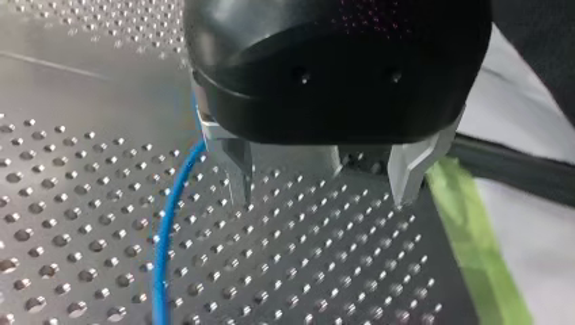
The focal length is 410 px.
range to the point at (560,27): 71.2 cm
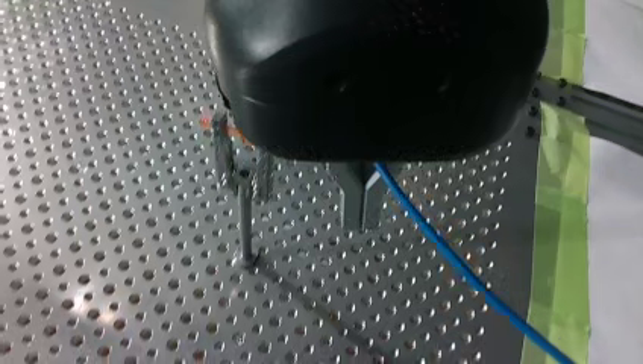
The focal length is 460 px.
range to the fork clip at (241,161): 26.6 cm
